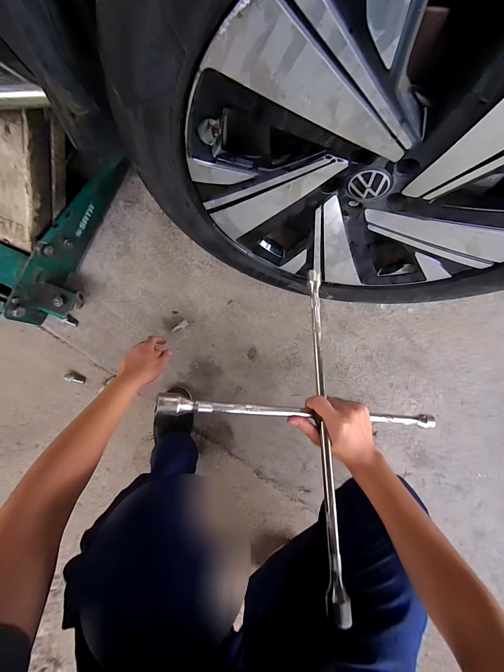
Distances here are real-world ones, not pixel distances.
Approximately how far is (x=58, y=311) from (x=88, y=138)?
0.407 m

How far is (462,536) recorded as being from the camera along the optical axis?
761 millimetres

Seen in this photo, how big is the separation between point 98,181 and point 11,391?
0.604 meters

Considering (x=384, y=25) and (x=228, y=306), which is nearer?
(x=384, y=25)

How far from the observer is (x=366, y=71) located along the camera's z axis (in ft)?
0.880

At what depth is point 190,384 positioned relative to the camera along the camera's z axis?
780mm

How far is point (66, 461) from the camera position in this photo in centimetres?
35.6

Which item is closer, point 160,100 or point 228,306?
point 160,100

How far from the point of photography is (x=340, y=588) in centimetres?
35.8

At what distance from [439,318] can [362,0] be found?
0.785m

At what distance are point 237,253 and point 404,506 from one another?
538 mm

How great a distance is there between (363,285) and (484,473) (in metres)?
0.656

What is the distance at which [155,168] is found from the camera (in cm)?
40.5

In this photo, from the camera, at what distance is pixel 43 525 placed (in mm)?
306

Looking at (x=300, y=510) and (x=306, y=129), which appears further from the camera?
(x=300, y=510)

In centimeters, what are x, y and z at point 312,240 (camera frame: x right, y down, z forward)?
(12.0, -18.8, 55.4)

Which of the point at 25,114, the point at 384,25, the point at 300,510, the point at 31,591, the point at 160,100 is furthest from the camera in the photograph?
the point at 300,510

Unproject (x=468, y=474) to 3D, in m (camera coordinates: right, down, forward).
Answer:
(0.608, 0.388, 0.786)

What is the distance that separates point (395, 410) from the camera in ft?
2.574

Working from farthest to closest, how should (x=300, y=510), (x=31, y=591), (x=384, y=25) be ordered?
(x=300, y=510) > (x=31, y=591) > (x=384, y=25)

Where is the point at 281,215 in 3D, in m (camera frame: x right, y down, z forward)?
(0.053, -0.218, 0.507)

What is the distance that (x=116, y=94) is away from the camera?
32.0 centimetres

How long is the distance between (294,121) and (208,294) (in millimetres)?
517
